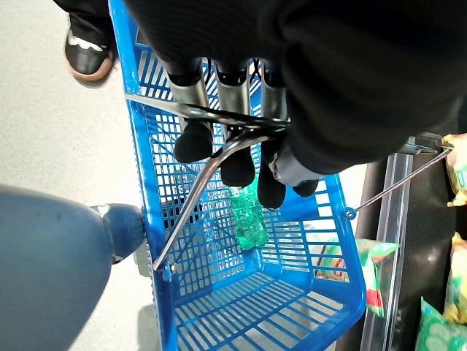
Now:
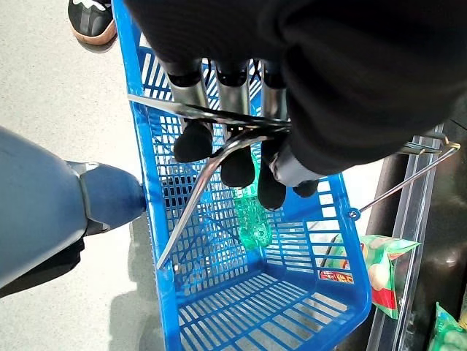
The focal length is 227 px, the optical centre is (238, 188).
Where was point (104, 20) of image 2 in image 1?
[100, 59]
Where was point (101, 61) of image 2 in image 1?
[96, 96]
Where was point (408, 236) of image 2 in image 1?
[391, 238]
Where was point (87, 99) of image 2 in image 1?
[86, 132]
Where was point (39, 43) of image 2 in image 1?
[36, 83]
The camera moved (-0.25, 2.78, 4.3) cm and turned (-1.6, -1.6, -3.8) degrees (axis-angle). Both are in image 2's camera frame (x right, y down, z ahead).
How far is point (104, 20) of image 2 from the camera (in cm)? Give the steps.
Same point in image 1: (100, 59)
Lens distortion: small
With the camera's turn undone = (100, 59) rotated by (1.6, 1.6, 3.8) degrees = (115, 44)
Parallax in y = 44 − 20 = 24 px
Pixels from centre = 44 − 188 = -144 px
Depth = (focal length × move down − pixels from centre × move ahead) ÷ parallax = (227 × 2.78 − (-144) × 4.3) ÷ 24 = (631.06 − (-619.2)) ÷ 24 = 1250.26 ÷ 24 = 52.1 cm
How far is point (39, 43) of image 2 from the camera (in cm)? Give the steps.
Same point in image 1: (36, 83)
Lens distortion: small
With the camera's turn undone = (36, 83) rotated by (1.6, 1.6, 3.8) degrees = (52, 65)
Parallax in y = 65 − 43 = 22 px
Pixels from centre = 65 − 188 = -123 px
Depth = (focal length × move down − pixels from centre × move ahead) ÷ parallax = (227 × 2.78 − (-123) × 4.3) ÷ 22 = (631.06 − (-528.9)) ÷ 22 = 1159.96 ÷ 22 = 52.7 cm
